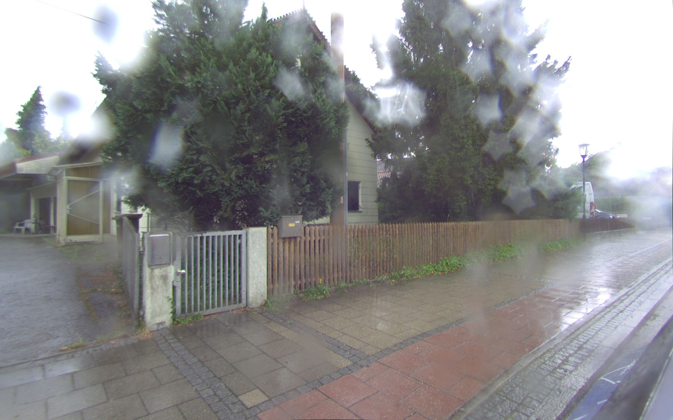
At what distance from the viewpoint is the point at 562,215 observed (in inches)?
553

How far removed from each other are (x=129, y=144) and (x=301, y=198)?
9.56 ft

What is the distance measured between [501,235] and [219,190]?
819 cm

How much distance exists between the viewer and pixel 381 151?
11.3 metres

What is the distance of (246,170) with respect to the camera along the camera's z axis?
504 cm

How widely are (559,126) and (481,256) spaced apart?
4.09 m

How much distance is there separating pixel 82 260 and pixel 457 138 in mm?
9501

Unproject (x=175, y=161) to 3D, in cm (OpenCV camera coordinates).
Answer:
(-203, -56, 450)

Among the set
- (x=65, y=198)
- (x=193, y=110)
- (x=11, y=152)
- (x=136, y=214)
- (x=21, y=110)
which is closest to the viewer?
(x=193, y=110)

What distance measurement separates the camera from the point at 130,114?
15.2 feet

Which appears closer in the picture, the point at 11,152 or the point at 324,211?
the point at 324,211

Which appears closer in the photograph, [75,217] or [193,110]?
[193,110]

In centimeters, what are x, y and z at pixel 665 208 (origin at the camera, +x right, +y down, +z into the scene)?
(2702, 19, 2820)

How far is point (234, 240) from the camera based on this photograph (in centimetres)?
468

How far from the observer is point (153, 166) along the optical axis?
4.77 metres

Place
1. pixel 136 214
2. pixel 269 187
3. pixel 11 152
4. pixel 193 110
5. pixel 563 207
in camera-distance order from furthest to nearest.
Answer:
pixel 11 152 > pixel 563 207 > pixel 136 214 > pixel 269 187 > pixel 193 110

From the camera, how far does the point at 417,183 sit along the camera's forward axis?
1192 centimetres

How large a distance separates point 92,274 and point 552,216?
554 inches

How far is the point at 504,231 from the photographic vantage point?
10073mm

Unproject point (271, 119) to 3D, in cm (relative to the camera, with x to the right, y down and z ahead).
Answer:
(-82, -114, 472)

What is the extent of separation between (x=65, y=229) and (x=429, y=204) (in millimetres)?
12866

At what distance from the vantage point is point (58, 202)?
11809 millimetres

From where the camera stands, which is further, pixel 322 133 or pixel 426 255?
pixel 426 255
